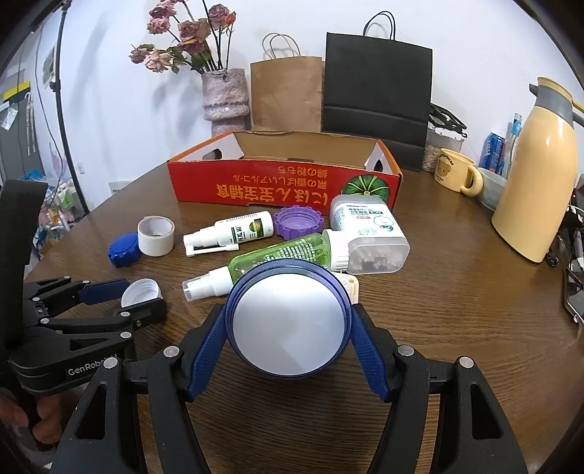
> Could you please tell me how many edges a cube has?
A cube has twelve edges.
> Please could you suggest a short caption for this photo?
Robot gripper over a cluttered table
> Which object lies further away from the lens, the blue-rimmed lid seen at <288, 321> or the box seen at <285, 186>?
the box
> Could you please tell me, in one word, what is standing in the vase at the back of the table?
Flowers
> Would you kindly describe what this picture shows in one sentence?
Black robotic gripper parts reach over a dark wooden table holding an assortment of household items, with bags, a vase and a large pale yellow flask-like container towards the back.
